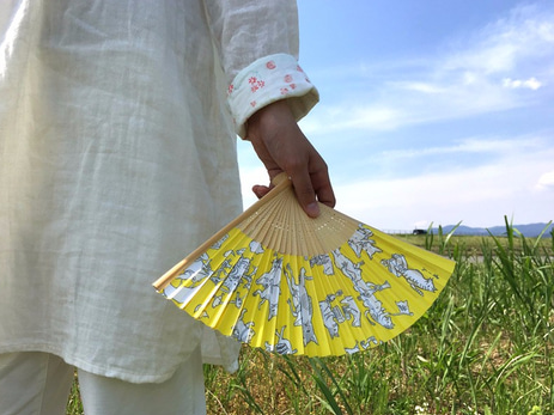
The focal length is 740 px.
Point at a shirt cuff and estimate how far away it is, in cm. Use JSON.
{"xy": [271, 89], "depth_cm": 93.7}
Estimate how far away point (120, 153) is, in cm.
94.7
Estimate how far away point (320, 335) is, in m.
0.931
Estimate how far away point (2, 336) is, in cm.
100.0
